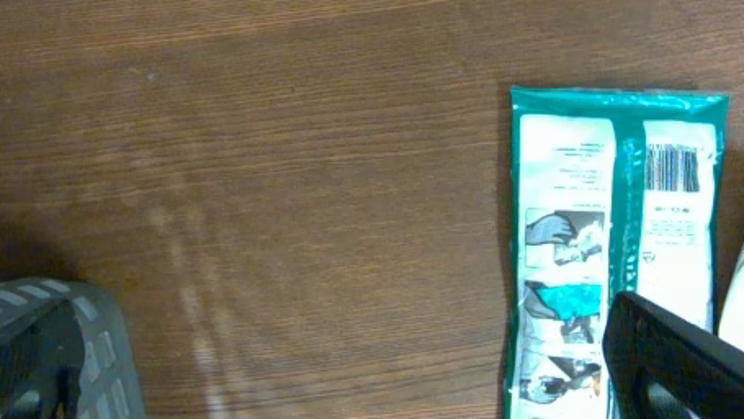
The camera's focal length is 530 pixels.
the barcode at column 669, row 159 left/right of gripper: Right.
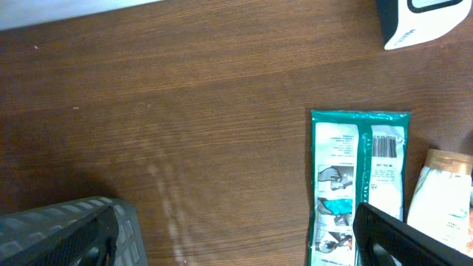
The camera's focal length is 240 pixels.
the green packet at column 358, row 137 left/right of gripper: Right.
